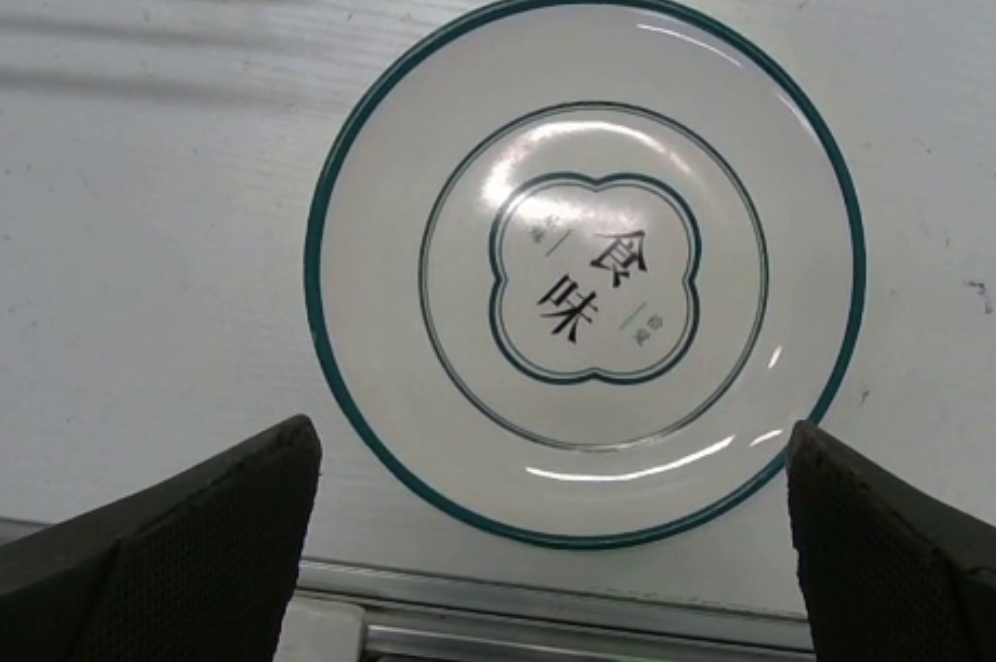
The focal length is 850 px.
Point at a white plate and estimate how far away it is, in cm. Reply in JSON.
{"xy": [587, 234], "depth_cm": 28.2}
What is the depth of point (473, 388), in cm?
28.5
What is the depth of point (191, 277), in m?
0.281
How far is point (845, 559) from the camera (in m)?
0.114
